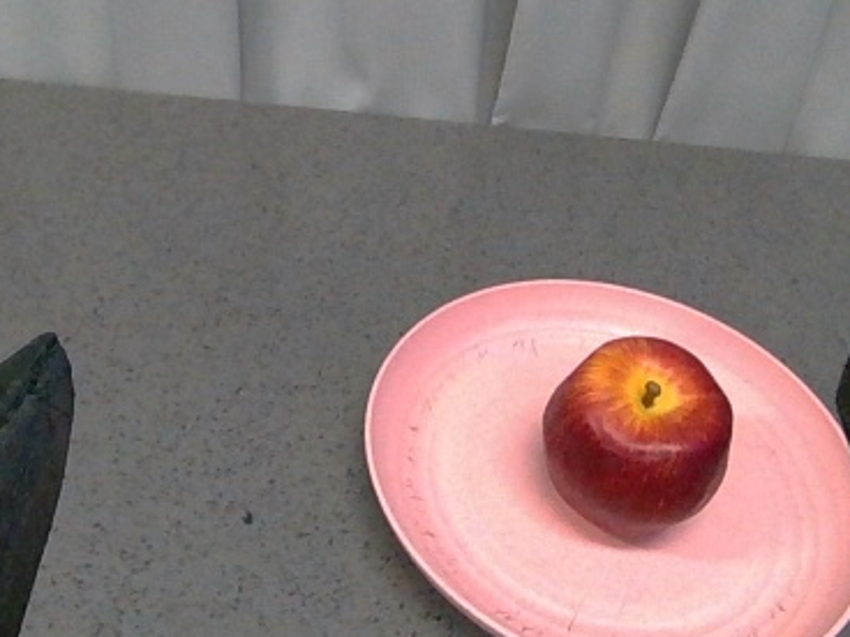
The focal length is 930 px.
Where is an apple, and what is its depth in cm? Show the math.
Pixel: (636, 425)
Endpoints: (571, 506), (706, 370)
Size in pixels = √((706 - 571)² + (506 - 370)²) = 192 px
True size ≈ 8.2 cm
Depth = focal length · true size / size in pixels = 930 · 8.2 / 192 = 39.7 cm
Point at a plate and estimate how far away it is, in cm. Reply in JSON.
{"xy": [740, 591], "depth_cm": 38.9}
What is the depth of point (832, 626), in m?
0.355
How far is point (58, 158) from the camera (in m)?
0.664
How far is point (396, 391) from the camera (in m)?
0.454
